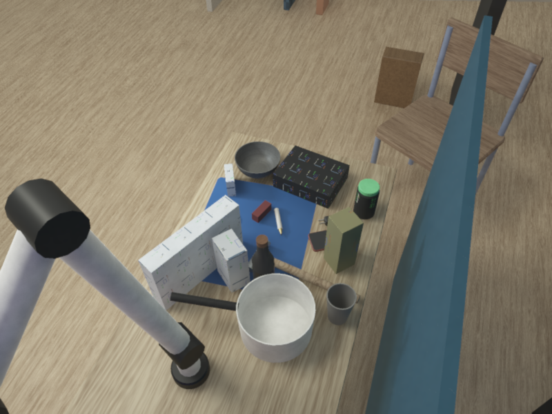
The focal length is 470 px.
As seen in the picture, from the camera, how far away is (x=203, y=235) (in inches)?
49.30

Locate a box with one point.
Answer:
(342, 239)

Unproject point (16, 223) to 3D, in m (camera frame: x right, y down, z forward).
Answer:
(-0.324, 0.020, 0.590)

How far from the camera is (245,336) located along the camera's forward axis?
1170mm

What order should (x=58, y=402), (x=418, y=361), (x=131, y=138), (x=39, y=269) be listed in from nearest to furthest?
(x=39, y=269) < (x=418, y=361) < (x=58, y=402) < (x=131, y=138)

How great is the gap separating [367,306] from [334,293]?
87.7cm

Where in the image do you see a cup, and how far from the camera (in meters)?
(340, 300), 1.290 meters

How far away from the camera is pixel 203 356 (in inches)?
47.09

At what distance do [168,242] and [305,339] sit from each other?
428 mm

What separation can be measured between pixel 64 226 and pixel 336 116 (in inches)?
97.69

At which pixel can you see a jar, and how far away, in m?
(366, 199), 1.436 m

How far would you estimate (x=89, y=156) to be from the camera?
2.710 m

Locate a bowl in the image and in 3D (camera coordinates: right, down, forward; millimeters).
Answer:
[257,159], at (-65, -168, 1688)

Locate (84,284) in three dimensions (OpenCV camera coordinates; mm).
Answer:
(-876, 355, 2167)

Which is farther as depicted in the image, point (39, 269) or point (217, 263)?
point (217, 263)

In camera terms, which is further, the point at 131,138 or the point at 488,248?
the point at 131,138

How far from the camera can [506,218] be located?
2.393m

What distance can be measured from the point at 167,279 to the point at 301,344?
0.383 meters

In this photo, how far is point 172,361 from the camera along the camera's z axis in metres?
1.191

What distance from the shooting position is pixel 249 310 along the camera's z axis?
1312 mm

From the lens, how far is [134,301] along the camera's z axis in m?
0.804
